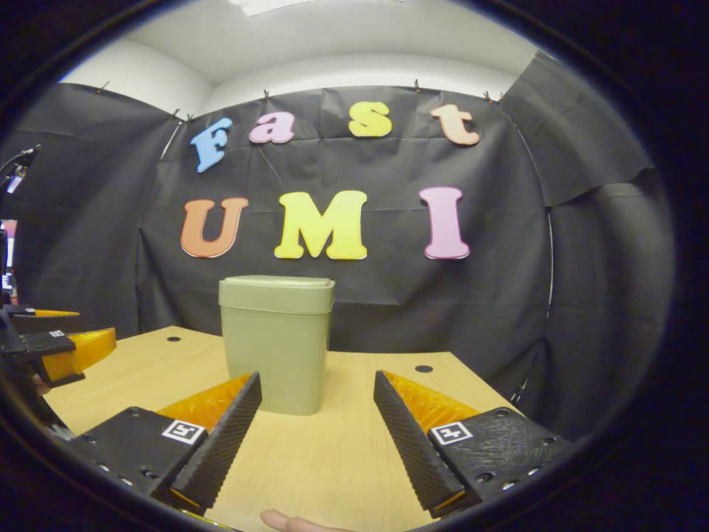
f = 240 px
Looking through the camera, the bin at (277, 342) is about 35.8 cm away.
Looking through the camera, point (336, 434) is about 32.7 cm away.
Looking through the camera, point (343, 145) is about 88.9 cm away.
Looking through the camera, point (365, 320) is about 83.1 cm away.
Looking through the camera, point (122, 244) is about 67.2 cm away.
